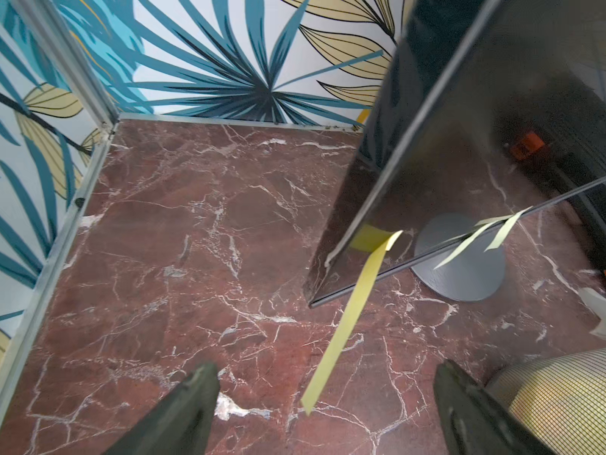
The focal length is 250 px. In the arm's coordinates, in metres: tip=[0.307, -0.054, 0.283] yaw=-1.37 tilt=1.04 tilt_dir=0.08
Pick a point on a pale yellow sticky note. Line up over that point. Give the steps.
Pale yellow sticky note: at (365, 281)
Where the gripper would land: (283, 388)
Offset right in the image: about 0.015 m
Offset up in the image: about 0.030 m
Image right, in the arm's axes = (cos(yaw), sin(yaw)) = (cos(-1.37), sin(-1.37)) = (0.199, -0.980)
Image up, in the arm's axes = (-sin(yaw), cos(yaw)) = (0.980, 0.199)
Move = offset right * image right + offset up * image up = 0.015 * (0.199, -0.980) + 0.030 * (0.980, 0.199) = (0.032, -0.009) m
Goal = tip + move = (0.307, -0.054) + (0.032, -0.009) = (0.339, -0.063) m
Distance to move = sqrt(0.032^2 + (-0.009)^2) = 0.033 m
Lined up before the move (within 0.02 m)? 0.033 >= 0.02, so no
